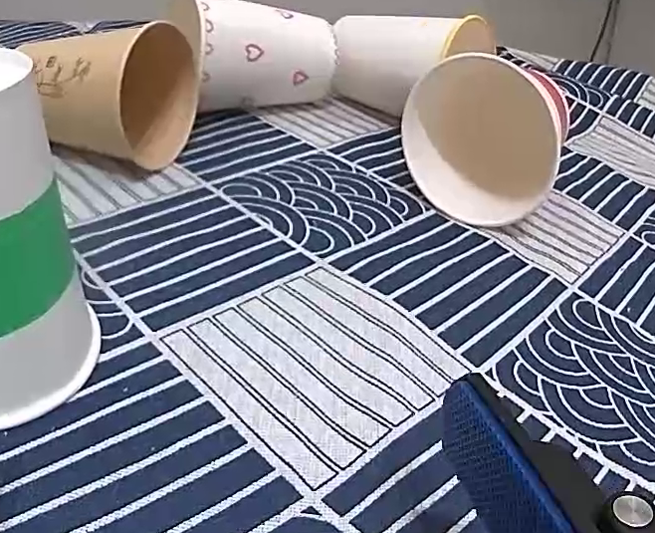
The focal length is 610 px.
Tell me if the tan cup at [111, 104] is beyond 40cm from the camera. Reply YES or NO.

NO

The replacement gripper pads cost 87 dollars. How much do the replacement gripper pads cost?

They cost 87 dollars.

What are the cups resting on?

They are on a navy and white cloth with stripes and wave-like arcs.

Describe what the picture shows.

Several paper cups, most of them lying on their sides, are spread over a patterned cloth, with part of a blue and black gripper at the lower right.

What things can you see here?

There are several paper cups, a patterned cloth, and part of a blue and black gripper.

